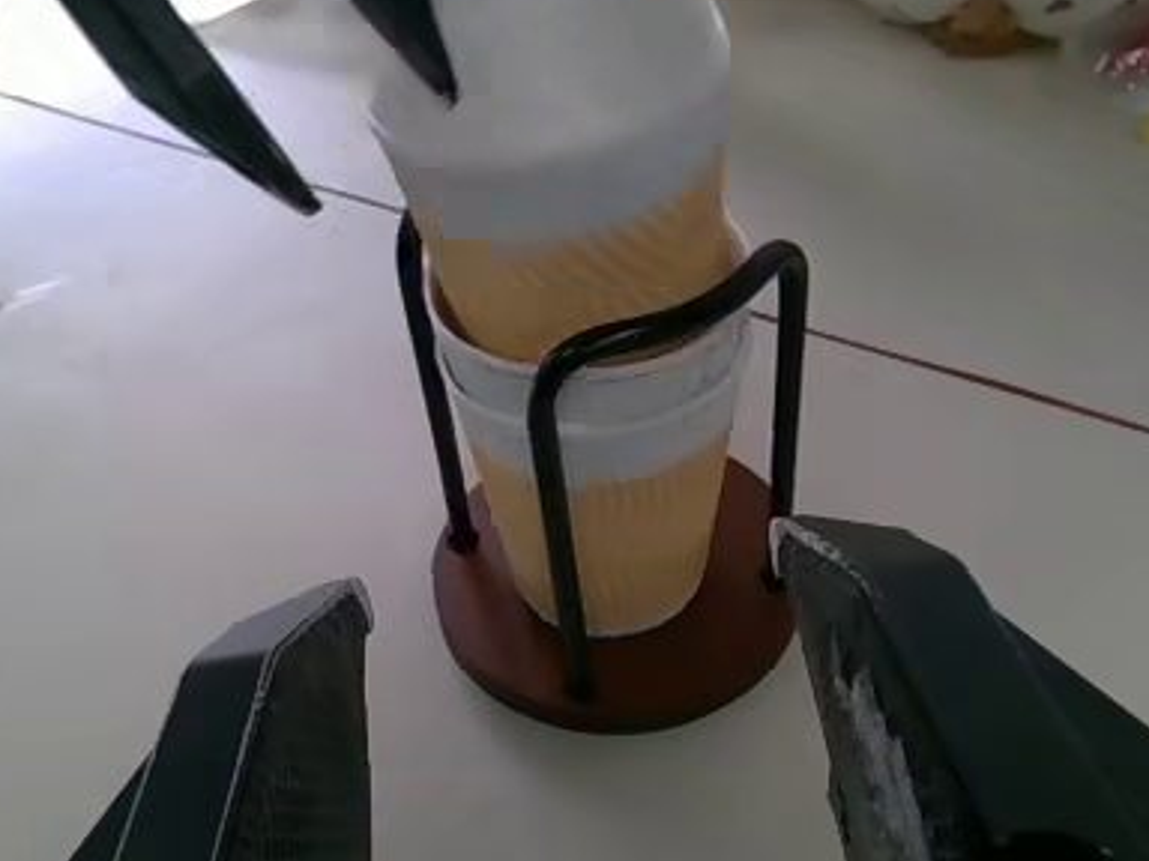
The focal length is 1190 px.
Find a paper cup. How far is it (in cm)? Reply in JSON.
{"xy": [567, 189], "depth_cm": 20.0}
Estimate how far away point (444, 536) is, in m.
0.341
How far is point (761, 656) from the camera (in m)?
0.305
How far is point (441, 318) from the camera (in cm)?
24.0
